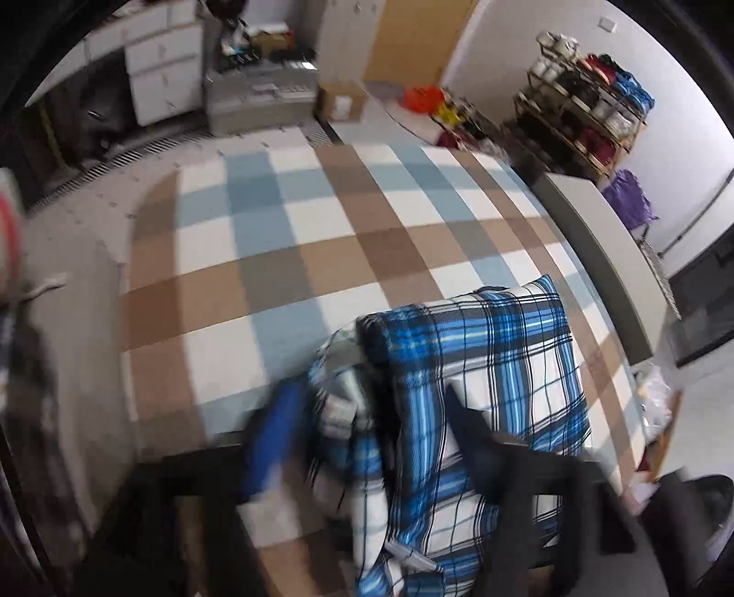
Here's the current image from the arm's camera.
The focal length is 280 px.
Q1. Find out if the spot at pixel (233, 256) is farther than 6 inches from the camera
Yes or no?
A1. Yes

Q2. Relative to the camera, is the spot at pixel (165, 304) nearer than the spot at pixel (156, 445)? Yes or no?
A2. No

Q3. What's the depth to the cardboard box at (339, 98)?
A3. The distance from the camera to the cardboard box at (339, 98) is 38.9 inches.

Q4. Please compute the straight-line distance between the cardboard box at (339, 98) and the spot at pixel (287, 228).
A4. Between the cardboard box at (339, 98) and the spot at pixel (287, 228), the distance is 44.6 inches.

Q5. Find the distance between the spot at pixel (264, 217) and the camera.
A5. Looking through the camera, the spot at pixel (264, 217) is about 10.5 inches away.

